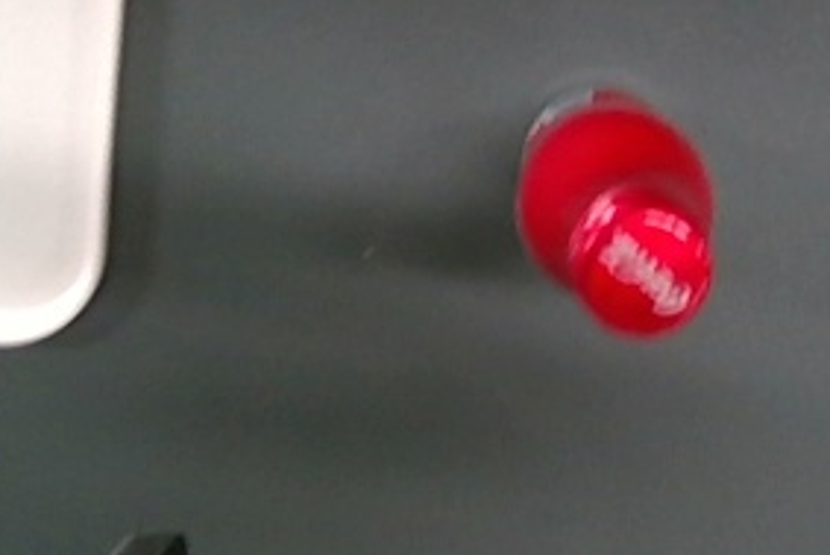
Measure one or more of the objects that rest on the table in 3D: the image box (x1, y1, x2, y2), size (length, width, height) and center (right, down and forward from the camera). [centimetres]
- red bottle: [516, 91, 713, 338], [4.3, 4.0, 17.9], [4.8, -2.8, 30.1] cm

